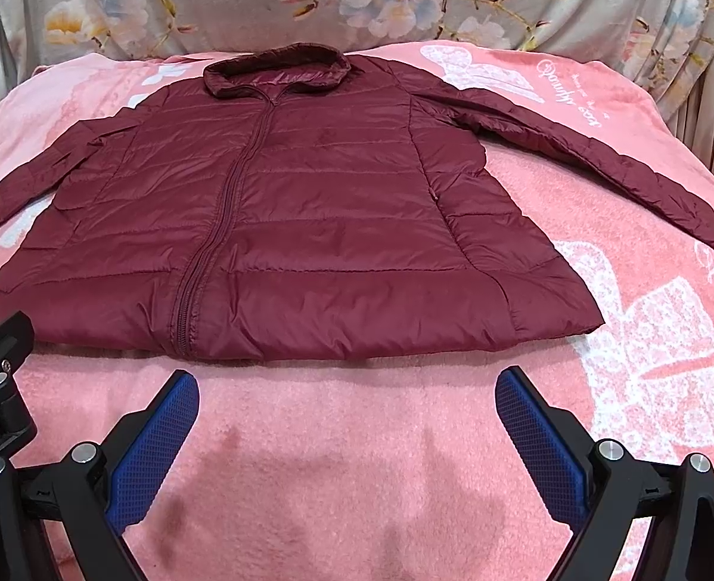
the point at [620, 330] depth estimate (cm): 22.9
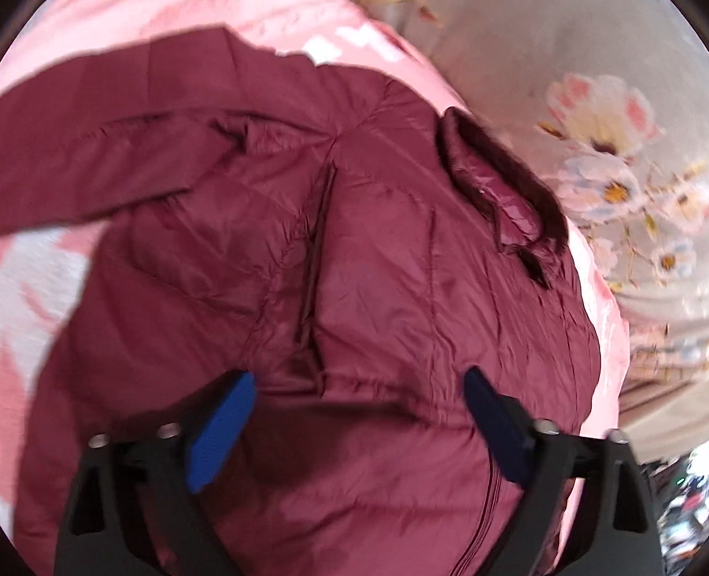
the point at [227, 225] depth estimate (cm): 11.2
